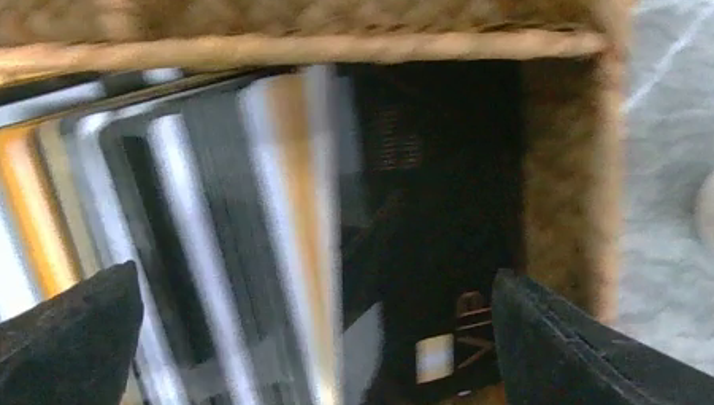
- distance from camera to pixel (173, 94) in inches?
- 6.0 inches
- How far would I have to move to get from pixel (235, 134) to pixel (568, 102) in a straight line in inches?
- 2.8 inches
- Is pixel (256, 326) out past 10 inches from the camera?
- no
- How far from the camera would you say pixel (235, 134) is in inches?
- 6.0 inches
